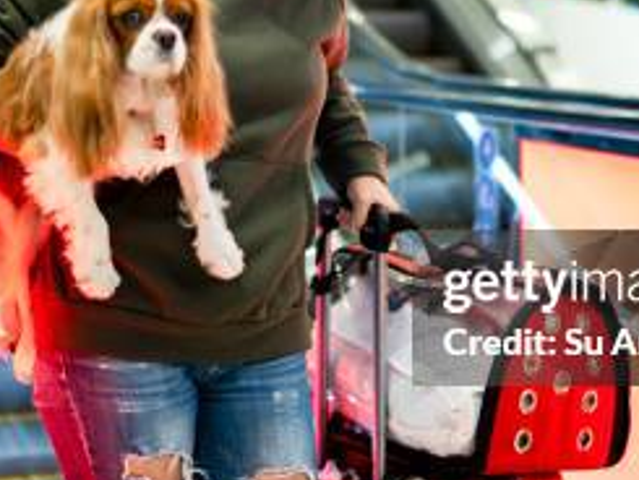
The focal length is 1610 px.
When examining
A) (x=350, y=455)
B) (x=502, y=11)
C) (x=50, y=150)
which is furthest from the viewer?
(x=502, y=11)

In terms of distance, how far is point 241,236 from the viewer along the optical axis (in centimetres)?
204

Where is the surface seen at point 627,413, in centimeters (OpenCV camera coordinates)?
(50, 28, 267)

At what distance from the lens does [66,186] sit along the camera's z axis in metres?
1.89

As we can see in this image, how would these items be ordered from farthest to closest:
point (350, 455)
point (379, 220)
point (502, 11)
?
point (502, 11), point (350, 455), point (379, 220)

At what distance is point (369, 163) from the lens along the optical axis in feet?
7.87

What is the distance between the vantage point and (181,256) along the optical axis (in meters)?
2.00

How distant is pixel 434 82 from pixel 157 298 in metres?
4.29

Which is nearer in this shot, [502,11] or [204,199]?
[204,199]

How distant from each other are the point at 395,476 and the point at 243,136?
850 mm

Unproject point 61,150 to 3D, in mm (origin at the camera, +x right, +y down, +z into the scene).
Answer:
(-299, -104, 1849)

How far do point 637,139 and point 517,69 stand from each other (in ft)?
13.6

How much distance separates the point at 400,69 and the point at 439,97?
1.36m

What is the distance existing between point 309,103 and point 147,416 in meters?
0.46

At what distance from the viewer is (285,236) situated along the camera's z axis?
2.09m

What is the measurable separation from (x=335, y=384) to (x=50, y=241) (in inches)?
34.7

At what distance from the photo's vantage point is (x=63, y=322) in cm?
205

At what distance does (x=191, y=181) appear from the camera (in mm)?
1942

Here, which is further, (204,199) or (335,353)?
(335,353)

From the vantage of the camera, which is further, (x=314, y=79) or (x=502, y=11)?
(x=502, y=11)

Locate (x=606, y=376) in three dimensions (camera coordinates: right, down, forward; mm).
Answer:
(459, 218, 2611)

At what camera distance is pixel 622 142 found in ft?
13.6

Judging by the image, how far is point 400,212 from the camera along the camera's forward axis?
2330mm
